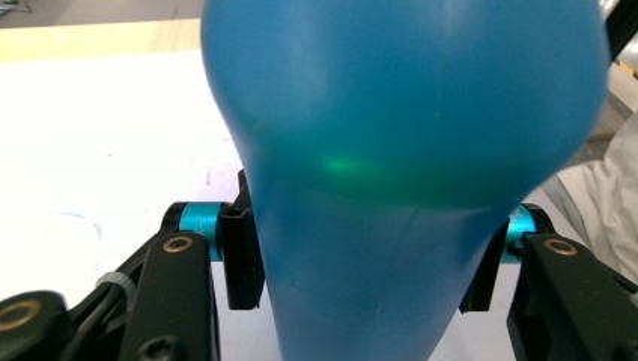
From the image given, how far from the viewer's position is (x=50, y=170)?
0.231 meters

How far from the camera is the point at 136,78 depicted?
305 millimetres

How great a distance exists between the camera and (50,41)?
356 millimetres

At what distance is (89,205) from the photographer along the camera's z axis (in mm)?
215

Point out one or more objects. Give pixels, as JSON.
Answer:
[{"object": "bottle", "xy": [391, 151]}]

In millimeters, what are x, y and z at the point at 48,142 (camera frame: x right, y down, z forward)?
(-207, -30, 248)

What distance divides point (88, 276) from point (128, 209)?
46 millimetres

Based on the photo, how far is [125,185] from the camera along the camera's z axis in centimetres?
22.6

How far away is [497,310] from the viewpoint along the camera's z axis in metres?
0.181

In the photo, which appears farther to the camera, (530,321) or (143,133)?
(143,133)

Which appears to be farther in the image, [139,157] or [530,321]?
[139,157]

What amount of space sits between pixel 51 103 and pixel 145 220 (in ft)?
0.539

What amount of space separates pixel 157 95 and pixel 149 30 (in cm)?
14.3

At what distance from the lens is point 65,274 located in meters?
0.184

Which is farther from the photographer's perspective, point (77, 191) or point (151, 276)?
point (77, 191)

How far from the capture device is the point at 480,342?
17.0 cm

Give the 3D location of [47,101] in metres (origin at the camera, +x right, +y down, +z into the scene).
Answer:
(-0.234, -0.068, 0.279)

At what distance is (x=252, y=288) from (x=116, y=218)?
0.542 ft
